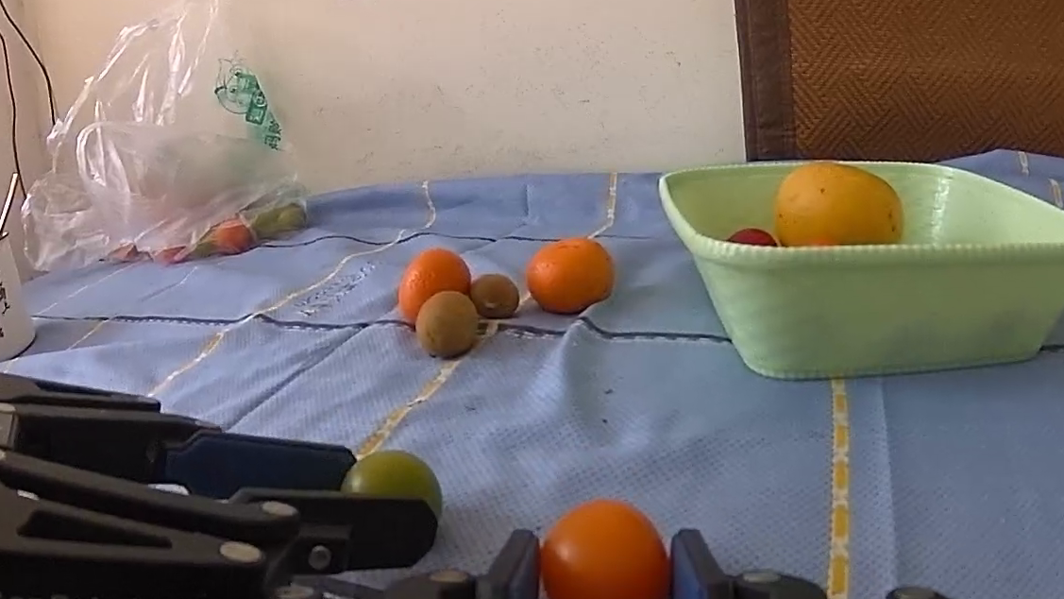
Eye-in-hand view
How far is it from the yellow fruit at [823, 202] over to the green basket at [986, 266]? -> approximately 9.8 cm
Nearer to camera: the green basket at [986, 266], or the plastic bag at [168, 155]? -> the green basket
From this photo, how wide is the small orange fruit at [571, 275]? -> approximately 4.1 cm
